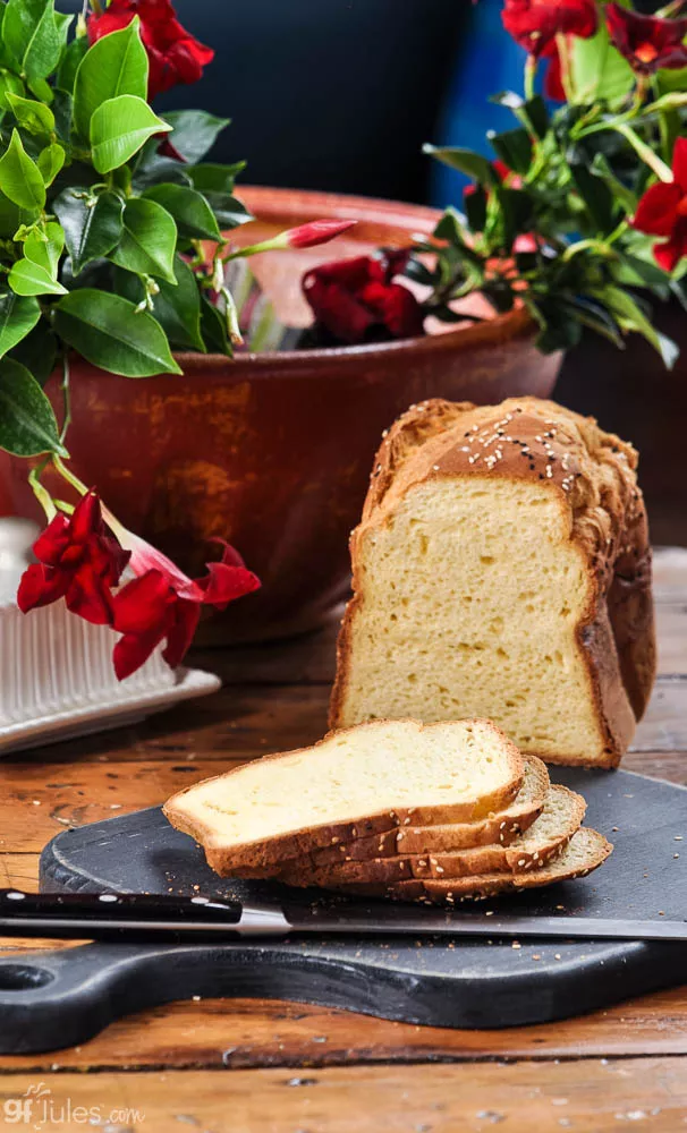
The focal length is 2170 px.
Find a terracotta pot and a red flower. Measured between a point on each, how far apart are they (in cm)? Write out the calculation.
Terracotta pot: at (280, 428), depth ≈ 116.2 cm
Red flower: at (169, 603), depth ≈ 103.0 cm
Gap in the image plane ≈ 10.4 cm
Depth gap = 116.2 − 103.0 = 13.2 cm
Straight-line distance = √(gap in the image plane² + depth gap²) = √(10.4² + 13.2²) = 16.8 cm
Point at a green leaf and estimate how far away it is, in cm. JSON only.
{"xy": [113, 334], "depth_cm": 106.6}
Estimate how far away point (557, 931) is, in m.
0.949
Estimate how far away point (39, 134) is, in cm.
104.1
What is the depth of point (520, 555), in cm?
110.7
